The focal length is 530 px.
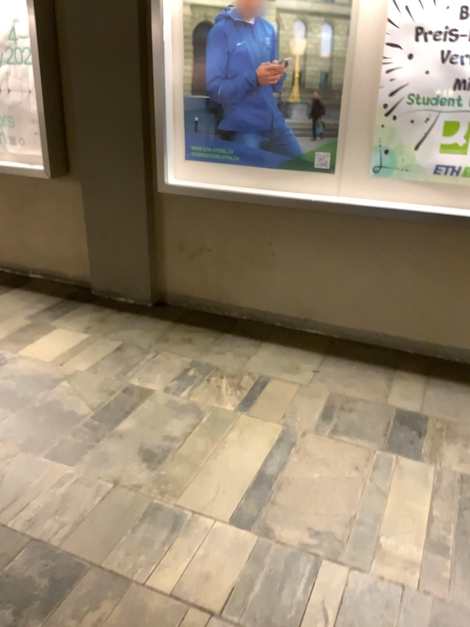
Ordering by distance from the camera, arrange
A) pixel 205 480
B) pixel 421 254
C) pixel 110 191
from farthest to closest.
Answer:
pixel 110 191, pixel 421 254, pixel 205 480

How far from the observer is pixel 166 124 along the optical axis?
2.86 metres

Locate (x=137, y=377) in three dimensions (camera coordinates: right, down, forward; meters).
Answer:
(-0.47, 0.34, 2.52)

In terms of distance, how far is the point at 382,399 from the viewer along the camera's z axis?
238cm

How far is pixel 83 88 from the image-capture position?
9.66ft

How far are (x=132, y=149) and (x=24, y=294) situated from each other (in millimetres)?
1237

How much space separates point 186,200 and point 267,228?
1.66ft

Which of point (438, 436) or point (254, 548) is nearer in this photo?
point (254, 548)

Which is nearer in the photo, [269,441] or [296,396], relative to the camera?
[269,441]

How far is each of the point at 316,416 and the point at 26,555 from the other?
1.21 metres

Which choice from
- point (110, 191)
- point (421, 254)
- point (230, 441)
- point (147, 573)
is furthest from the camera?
point (110, 191)

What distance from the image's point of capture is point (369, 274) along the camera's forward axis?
2766 mm

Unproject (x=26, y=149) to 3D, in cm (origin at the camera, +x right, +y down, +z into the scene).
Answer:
(-134, -102, 341)

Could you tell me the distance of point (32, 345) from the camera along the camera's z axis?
2.78 meters

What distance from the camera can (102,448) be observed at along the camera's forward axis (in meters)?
2.03

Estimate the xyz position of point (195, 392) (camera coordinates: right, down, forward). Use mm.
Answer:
(-176, 392, 2418)

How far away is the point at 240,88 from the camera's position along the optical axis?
2.63m

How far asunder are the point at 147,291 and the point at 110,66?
50.7 inches

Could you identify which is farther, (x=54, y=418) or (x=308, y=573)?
(x=54, y=418)

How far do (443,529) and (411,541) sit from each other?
0.13m

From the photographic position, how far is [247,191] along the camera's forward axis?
2688 mm

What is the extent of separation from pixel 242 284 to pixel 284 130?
906 mm

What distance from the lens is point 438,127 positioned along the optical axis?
233 centimetres
